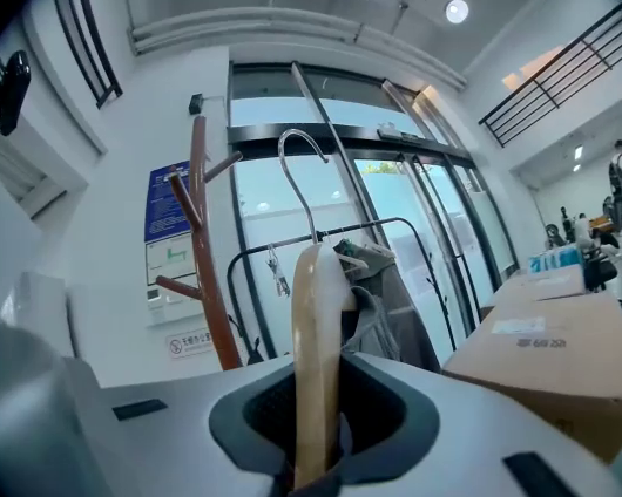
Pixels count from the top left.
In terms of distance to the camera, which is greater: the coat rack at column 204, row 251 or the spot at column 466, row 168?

the spot at column 466, row 168

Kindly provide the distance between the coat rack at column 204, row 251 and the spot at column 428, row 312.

156.8cm

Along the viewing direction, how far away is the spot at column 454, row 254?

140.8cm

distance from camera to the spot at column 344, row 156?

142.5cm

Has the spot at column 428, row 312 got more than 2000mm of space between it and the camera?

no

